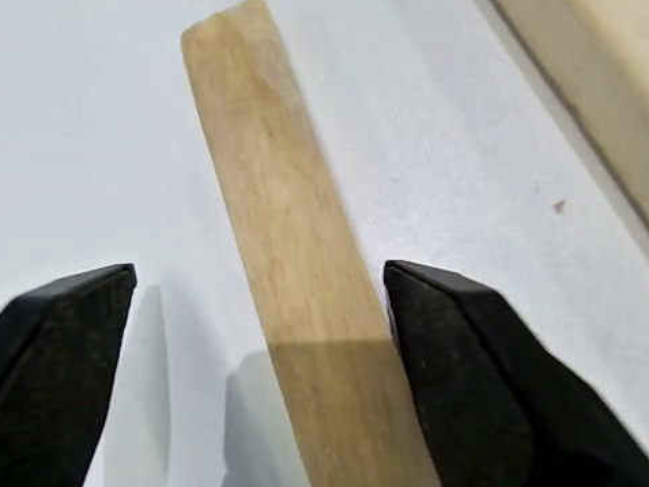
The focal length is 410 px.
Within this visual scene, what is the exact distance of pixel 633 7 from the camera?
0.098 meters

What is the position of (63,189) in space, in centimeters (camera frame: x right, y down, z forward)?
(-8.1, -1.7, 12.2)

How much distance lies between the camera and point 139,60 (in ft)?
0.425

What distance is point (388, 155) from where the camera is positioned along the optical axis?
115mm

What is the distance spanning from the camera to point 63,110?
0.129 m

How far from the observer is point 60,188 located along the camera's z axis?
0.122 meters

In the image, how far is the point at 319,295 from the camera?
0.289 ft

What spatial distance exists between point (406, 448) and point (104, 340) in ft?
0.208

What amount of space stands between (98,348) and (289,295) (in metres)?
0.040

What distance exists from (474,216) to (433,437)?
0.055 metres

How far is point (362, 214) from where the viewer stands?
0.365 ft

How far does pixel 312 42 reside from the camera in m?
0.125

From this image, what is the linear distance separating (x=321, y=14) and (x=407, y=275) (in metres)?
0.086

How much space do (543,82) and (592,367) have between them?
0.072 m

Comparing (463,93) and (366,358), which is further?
(463,93)

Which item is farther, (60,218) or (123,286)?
(60,218)

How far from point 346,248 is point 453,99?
55 millimetres

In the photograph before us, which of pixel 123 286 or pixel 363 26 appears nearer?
pixel 123 286

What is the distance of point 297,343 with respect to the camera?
0.086 m

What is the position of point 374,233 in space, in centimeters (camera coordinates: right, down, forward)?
(1.3, -0.3, 10.9)

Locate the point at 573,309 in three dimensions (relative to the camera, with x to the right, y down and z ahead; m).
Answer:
(0.057, 0.015, 0.100)
